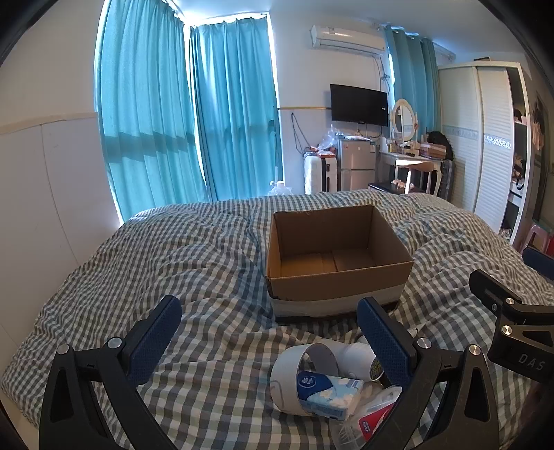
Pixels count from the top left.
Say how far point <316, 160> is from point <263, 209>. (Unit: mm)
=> Estimated: 1425 mm.
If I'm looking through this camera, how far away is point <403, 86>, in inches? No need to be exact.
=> That's 67 in.
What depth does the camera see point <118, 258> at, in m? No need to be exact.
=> Roughly 0.49 m from the viewpoint.
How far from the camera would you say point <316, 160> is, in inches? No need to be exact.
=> 74 in or so.
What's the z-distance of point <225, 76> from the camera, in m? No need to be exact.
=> The camera is 1.84 m from point <225, 76>.
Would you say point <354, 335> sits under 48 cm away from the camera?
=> yes
